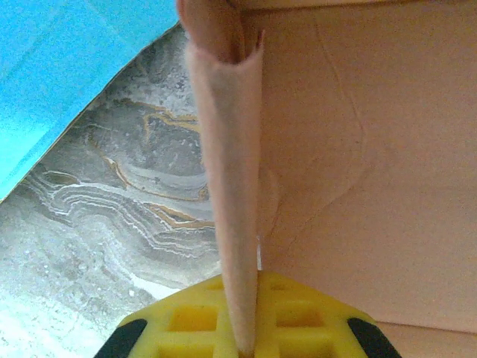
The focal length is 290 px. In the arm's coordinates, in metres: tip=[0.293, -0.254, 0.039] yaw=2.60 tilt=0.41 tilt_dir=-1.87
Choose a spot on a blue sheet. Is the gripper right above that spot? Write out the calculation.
Blue sheet: at (67, 67)
Spot straight below the gripper: (252, 263)
Offset right in the image ≈ -0.061 m
Offset up in the image ≈ 0.073 m
Image right, in the arm's axes = (cos(yaw), sin(yaw)) = (cos(2.60), sin(2.60)) = (-0.857, 0.516)
Image up, in the arm's axes = (-sin(yaw), cos(yaw)) = (-0.516, -0.857)
Move = offset right × image right + offset up × image up = -0.061 × (-0.857, 0.516) + 0.073 × (-0.516, -0.857) = (0.015, -0.094) m
New position = tip + move = (0.293, -0.254) + (0.015, -0.094) = (0.308, -0.348) m
Length of the move = √(0.015² + (-0.094)²) = 0.095 m
Lined up (within 0.02 m)? 0.095 ≥ 0.02, so no
